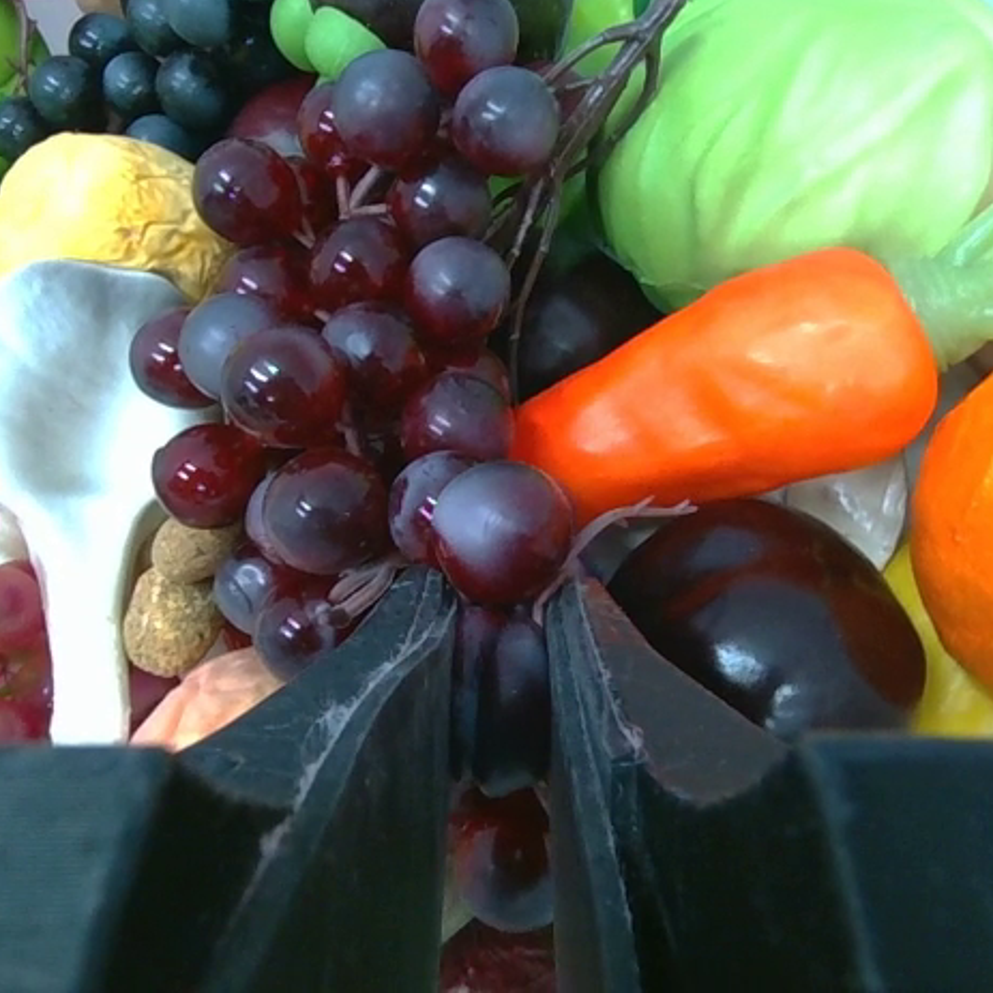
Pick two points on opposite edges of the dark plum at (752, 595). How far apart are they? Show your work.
True span ≈ 5.6 cm
Edge pixels: (661, 527), (909, 714)
Apparent span = sqrt((909 - 661)^2 + (714 - 527)^2) = 311 px
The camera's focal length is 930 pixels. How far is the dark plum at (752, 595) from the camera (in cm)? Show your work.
Distance from the camera = focal length * true span / apparent span = 930 * 5.6 / 311 = 16.7 cm
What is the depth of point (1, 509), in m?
0.187
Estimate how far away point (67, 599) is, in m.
0.192
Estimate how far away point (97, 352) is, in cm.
18.5
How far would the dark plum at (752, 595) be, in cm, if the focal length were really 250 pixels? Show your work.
Distance from the camera = focal length * true span / apparent span = 250 * 5.6 / 311 = 4.5 cm
